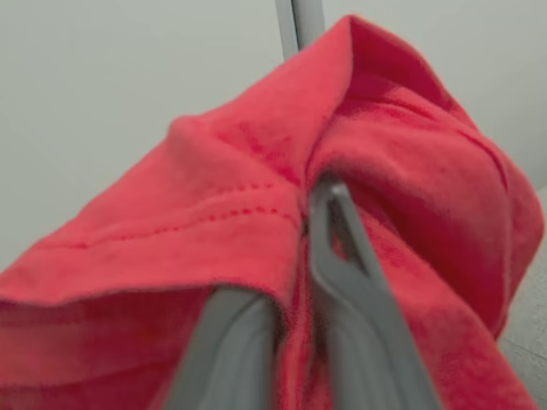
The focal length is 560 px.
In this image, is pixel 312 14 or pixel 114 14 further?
pixel 312 14

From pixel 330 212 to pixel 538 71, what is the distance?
1174 millimetres

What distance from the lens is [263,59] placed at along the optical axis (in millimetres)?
725

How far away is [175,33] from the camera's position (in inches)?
25.62

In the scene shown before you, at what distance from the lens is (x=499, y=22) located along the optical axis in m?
0.981

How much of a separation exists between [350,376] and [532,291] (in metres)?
0.528

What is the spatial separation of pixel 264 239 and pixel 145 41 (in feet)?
1.983

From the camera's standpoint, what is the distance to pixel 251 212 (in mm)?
84

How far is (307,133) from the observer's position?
9.7cm

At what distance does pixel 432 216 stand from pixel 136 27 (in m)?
0.587

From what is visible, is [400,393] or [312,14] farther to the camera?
[312,14]

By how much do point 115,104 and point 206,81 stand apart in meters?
0.116

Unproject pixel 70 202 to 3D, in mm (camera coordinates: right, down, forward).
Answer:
(-222, -4, 629)

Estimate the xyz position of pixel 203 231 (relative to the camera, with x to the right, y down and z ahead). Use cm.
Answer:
(-1.0, 0.4, 8.5)

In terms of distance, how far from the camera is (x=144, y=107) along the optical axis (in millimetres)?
652

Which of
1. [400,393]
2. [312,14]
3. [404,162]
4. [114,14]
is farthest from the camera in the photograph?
[312,14]

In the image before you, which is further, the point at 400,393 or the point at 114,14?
the point at 114,14

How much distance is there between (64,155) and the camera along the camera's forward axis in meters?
0.615

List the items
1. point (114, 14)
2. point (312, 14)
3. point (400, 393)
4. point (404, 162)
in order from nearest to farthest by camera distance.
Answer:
point (400, 393)
point (404, 162)
point (114, 14)
point (312, 14)

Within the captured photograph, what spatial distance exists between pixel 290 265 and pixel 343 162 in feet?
0.086

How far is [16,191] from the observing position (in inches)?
23.47

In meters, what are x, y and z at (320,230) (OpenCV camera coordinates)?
(0.007, 0.004, 0.082)

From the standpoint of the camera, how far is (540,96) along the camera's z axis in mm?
1118
